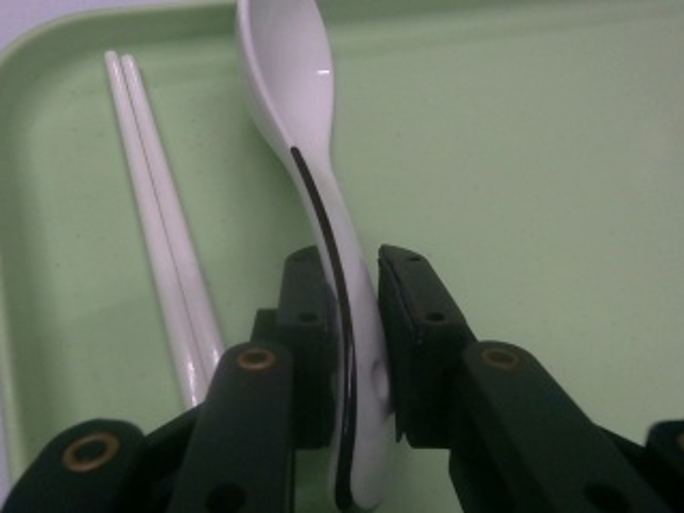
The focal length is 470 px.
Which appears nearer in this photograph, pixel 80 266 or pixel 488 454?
pixel 488 454

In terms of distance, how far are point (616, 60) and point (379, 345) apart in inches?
6.71

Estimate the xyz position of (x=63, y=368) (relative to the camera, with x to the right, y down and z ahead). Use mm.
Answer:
(-59, 24, 93)

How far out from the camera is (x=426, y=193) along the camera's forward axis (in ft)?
0.450

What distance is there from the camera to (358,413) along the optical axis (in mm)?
77

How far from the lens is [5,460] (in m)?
0.088

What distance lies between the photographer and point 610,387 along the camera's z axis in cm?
12.7

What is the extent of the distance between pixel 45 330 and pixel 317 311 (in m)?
0.063

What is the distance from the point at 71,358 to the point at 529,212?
12.9 cm

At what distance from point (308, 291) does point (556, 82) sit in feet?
0.464

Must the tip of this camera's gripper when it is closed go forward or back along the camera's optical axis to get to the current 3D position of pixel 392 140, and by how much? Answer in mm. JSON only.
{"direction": "forward", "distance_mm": 28}

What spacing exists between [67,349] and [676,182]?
19.2cm

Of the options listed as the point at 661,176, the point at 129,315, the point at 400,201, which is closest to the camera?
the point at 129,315

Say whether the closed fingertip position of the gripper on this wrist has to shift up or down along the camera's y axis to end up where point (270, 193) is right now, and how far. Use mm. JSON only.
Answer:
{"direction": "up", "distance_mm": 24}

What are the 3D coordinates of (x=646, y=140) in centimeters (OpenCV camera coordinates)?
(10.7, -4.1, 17.1)

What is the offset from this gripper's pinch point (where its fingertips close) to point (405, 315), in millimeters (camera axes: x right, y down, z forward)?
(9, 2, -39)

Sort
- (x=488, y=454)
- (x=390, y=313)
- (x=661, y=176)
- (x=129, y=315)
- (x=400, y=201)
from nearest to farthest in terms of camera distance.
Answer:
1. (x=488, y=454)
2. (x=390, y=313)
3. (x=129, y=315)
4. (x=400, y=201)
5. (x=661, y=176)

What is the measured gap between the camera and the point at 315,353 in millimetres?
70

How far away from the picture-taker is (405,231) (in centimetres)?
13.0

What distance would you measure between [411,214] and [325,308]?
6.5 centimetres

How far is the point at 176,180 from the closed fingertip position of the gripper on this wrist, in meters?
0.053

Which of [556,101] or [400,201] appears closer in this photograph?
[400,201]

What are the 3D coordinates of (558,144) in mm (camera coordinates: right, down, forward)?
(72, -37, 159)

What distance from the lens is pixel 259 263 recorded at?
0.115 metres

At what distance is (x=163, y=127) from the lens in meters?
0.124

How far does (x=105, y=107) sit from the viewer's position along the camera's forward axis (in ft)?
0.400

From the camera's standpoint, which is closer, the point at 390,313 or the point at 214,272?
the point at 390,313
